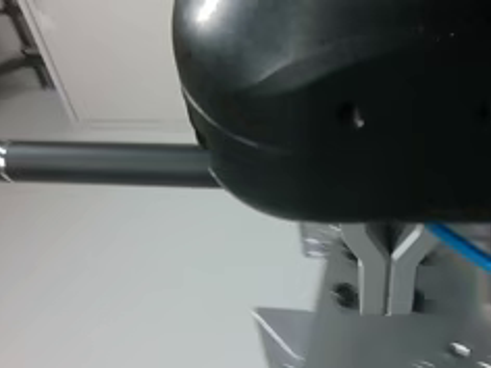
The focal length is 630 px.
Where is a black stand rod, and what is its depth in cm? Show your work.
Location: (9, 161)
Edge pixels: (54, 181), (55, 143)
Apparent size = √((55 − 54)² + (181 − 143)²) = 38 px
Physical size ≈ 2.6 cm
Distance from the camera = focal length × physical size ÷ apparent size = 630 × 2.6 ÷ 38 = 43.1 cm
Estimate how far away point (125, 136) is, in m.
1.70
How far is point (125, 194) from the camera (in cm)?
150.1
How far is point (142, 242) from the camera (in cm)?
136.5
